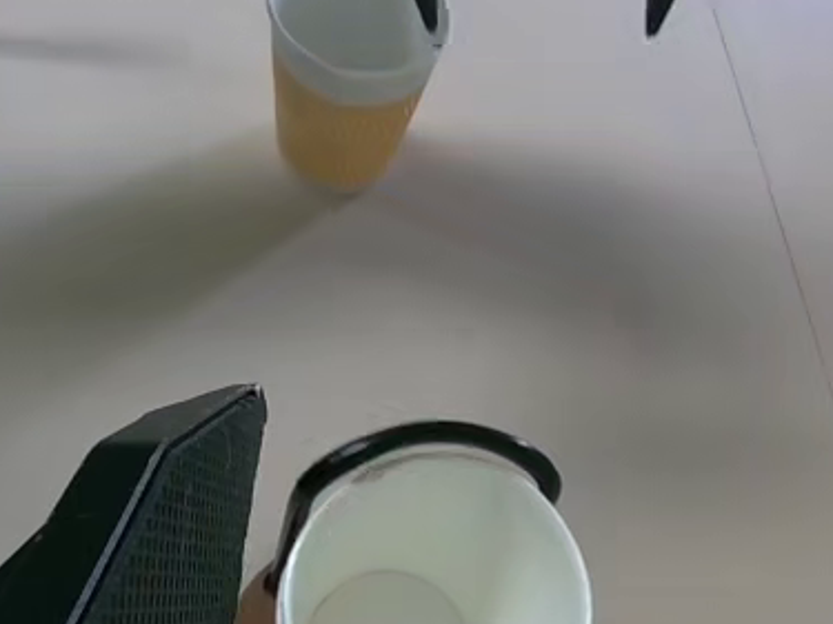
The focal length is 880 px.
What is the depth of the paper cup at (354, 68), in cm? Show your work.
Actual size ≈ 6.0 cm
Opposite edges: (274, 68), (432, 68)
Size in pixels = 432 - 274 = 158 px
Distance from the camera = focal length · actual size / size in pixels = 880 · 6.0 / 158 = 33.4 cm
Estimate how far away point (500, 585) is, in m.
0.256
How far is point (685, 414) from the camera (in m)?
0.383
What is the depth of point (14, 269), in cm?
33.1
